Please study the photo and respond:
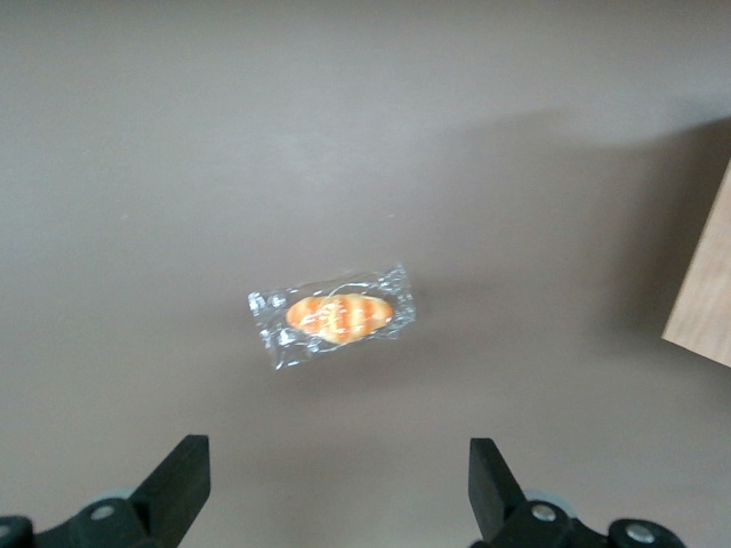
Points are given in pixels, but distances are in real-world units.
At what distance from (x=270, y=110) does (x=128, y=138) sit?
174 mm

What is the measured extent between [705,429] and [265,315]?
653 millimetres

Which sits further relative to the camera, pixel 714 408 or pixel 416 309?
pixel 714 408

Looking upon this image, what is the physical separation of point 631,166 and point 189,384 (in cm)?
64.7

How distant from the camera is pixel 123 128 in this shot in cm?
52.9

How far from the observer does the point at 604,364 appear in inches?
24.28

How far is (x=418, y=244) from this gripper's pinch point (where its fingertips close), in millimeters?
430

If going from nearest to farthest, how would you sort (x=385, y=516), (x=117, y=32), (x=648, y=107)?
(x=117, y=32) → (x=648, y=107) → (x=385, y=516)

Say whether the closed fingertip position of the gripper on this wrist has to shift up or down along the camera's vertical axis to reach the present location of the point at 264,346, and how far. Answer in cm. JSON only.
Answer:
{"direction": "down", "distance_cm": 3.4}

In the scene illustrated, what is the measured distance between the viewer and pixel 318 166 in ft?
1.809

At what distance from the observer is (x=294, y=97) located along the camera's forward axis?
1.759 feet

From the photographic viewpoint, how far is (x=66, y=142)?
52.7cm

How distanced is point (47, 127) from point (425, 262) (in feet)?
1.594

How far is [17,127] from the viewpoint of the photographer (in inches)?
20.53

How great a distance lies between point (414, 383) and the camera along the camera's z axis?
1.969 feet

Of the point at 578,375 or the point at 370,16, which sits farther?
the point at 578,375

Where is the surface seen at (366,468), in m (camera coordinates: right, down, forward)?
(-0.004, 0.262, 0.613)

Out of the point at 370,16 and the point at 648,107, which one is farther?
the point at 648,107

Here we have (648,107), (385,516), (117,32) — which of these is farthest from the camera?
(385,516)

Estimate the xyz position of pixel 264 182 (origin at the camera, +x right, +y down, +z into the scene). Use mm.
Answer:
(-130, -122, 550)

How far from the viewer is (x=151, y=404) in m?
0.580

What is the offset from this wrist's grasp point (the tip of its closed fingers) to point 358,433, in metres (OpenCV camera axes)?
(-0.002, 0.157, 0.441)

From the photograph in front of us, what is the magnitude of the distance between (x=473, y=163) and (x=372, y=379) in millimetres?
311

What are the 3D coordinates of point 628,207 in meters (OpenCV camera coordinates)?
(0.346, -0.097, 0.586)

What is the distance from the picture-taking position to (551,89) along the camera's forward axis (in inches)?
21.79

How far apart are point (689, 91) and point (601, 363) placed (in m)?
0.372

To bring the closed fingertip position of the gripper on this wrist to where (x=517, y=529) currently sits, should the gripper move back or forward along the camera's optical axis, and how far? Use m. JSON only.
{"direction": "back", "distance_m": 0.067}
